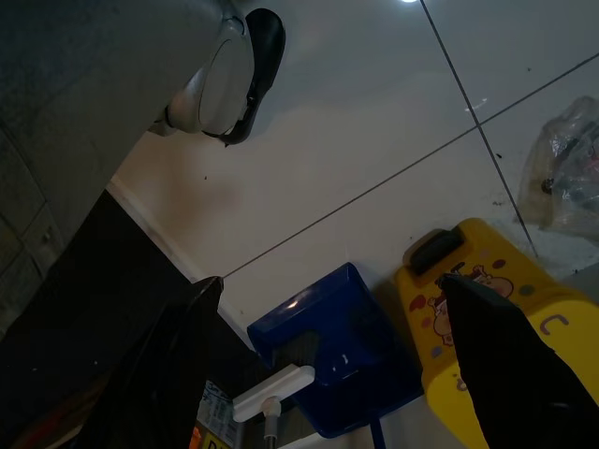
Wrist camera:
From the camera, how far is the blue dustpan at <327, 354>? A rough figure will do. About 79 cm.
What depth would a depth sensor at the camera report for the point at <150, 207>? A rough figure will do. About 69 cm.
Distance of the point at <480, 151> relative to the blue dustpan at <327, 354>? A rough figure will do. About 50 cm.
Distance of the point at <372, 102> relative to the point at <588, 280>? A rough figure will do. About 51 cm.
